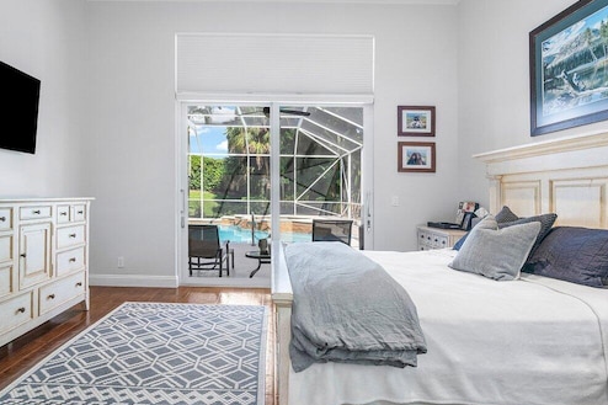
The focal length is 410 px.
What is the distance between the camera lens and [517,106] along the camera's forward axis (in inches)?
138

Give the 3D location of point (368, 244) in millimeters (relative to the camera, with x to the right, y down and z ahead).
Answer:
(742, 481, 4743)

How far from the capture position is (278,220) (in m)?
4.80

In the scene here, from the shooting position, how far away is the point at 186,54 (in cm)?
466

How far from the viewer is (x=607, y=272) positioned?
6.72 ft

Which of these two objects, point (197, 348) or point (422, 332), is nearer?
point (422, 332)

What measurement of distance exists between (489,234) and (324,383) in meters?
1.39

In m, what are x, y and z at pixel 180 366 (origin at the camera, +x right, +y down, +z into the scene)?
(-0.76, 1.00, 2.53)

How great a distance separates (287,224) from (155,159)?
1.66 meters

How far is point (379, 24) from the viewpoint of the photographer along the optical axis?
4.66 meters

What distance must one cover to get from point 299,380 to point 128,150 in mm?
3755

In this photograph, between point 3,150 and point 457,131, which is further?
point 457,131

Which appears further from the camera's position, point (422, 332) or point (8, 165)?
point (8, 165)

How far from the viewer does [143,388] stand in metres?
2.26

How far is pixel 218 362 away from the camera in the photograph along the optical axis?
8.51ft

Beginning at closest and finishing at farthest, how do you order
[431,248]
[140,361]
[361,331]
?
1. [361,331]
2. [140,361]
3. [431,248]

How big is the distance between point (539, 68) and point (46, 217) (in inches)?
153

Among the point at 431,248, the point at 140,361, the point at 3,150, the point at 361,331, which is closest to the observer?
the point at 361,331

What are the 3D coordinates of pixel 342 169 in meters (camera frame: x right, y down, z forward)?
(0.45, -0.39, 4.85)

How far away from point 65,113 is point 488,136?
167 inches

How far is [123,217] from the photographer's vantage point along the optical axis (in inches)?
183

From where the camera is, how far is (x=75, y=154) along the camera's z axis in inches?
174

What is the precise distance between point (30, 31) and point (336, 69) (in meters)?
2.97
